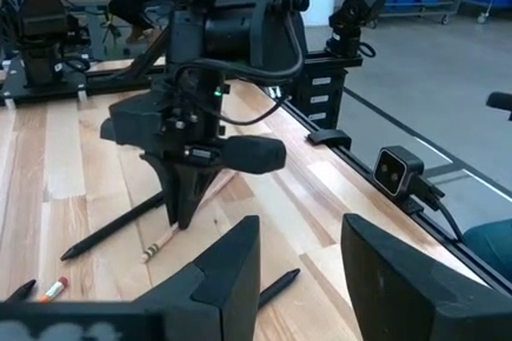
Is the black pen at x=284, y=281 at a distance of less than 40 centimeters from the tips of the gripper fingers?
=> yes
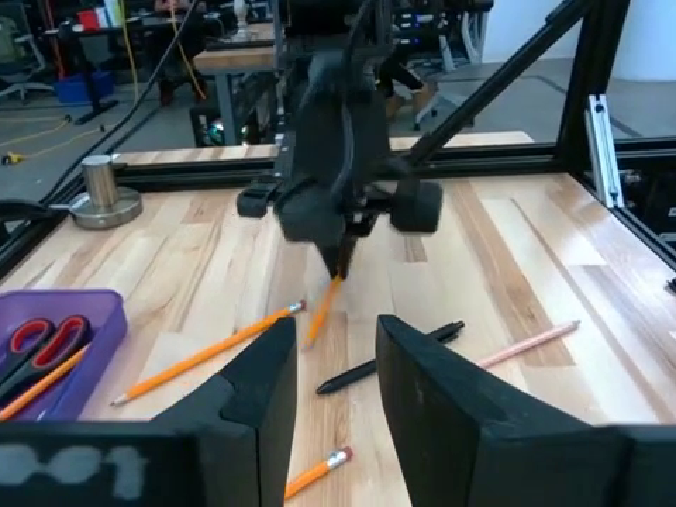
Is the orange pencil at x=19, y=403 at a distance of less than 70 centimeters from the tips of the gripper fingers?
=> yes
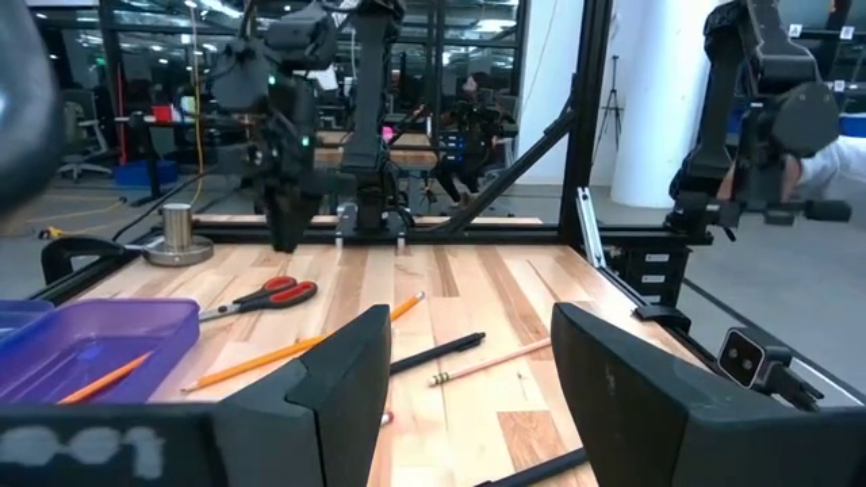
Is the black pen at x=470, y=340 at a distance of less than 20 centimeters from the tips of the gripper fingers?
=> no
